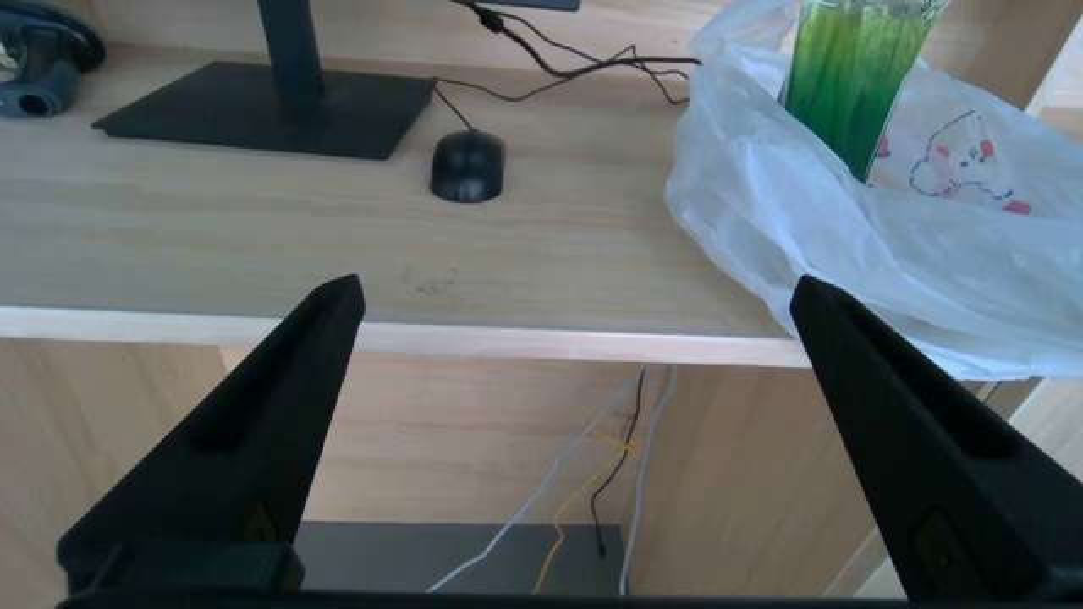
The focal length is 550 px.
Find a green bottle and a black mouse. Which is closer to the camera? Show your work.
Green bottle: pixel (858, 34), depth ≈ 26.8 cm
Black mouse: pixel (467, 158), depth ≈ 37.8 cm
Depths: 26.8 < 37.8
Closer: green bottle
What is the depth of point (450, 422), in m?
0.962
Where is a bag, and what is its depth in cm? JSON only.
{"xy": [950, 242], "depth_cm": 21.8}
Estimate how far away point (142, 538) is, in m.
0.064
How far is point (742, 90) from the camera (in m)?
0.327
